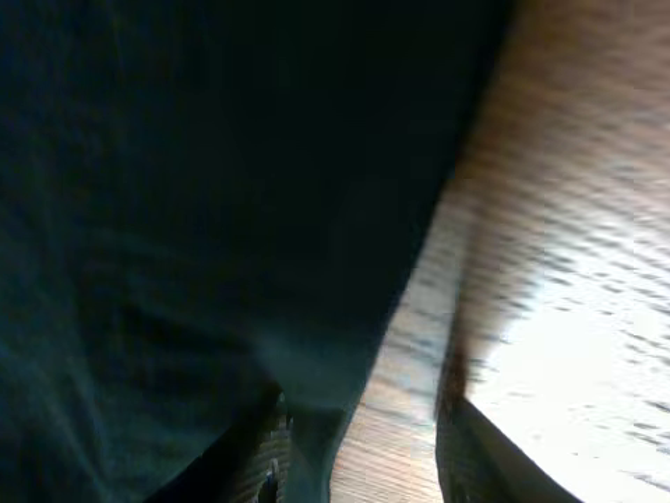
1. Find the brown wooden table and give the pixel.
column 617, row 210
